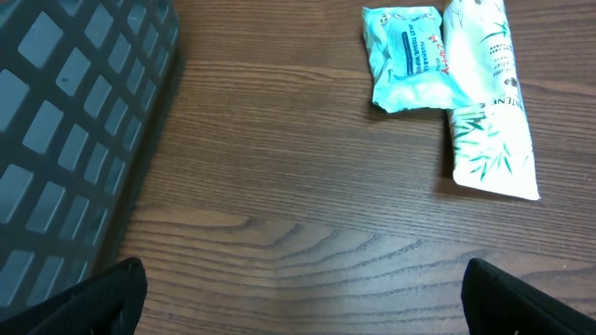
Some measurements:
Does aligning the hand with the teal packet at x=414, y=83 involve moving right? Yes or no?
Yes

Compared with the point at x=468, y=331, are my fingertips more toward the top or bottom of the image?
The fingertips are closer to the top edge than the point at x=468, y=331.

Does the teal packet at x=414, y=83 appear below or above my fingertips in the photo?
In the photo, the teal packet at x=414, y=83 is above the fingertips.

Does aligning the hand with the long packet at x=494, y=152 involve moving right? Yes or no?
Yes

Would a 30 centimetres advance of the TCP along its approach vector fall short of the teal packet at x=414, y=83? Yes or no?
No

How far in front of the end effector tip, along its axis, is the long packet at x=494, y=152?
Close to 13.6 centimetres.

